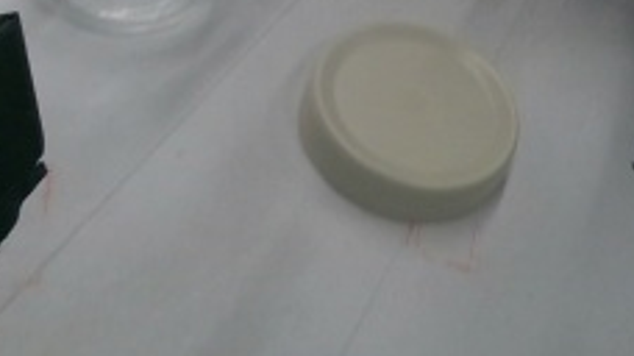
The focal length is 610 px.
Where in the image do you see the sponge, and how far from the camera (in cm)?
No sponge in view, so I can't say.
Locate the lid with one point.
(410, 120)
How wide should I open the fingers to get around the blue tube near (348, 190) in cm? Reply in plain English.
The camera can't see the blue tube from here.
